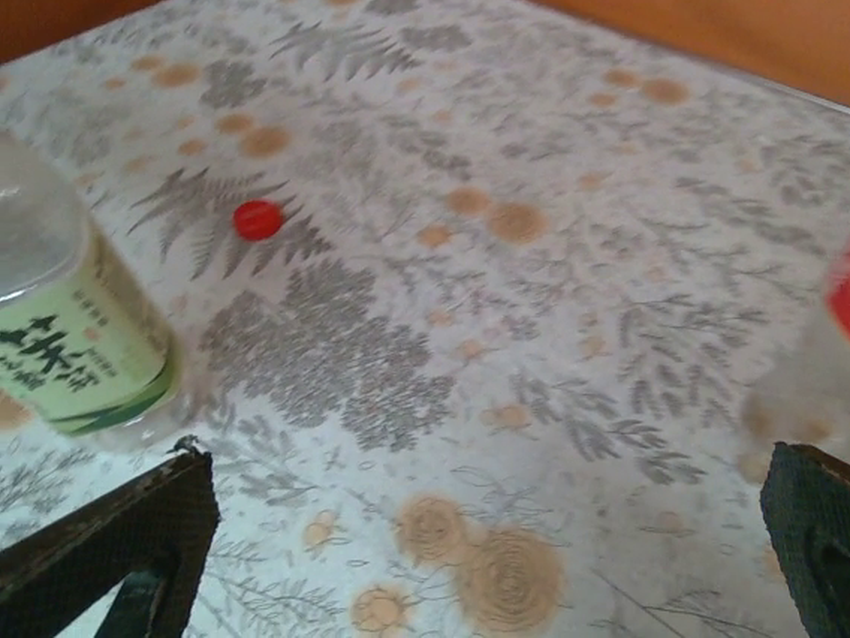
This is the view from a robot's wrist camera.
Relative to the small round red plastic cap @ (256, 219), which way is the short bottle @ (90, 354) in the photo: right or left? left
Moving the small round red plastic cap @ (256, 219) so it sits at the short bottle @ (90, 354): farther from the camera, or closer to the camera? closer
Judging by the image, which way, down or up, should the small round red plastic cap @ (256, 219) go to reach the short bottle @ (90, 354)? down
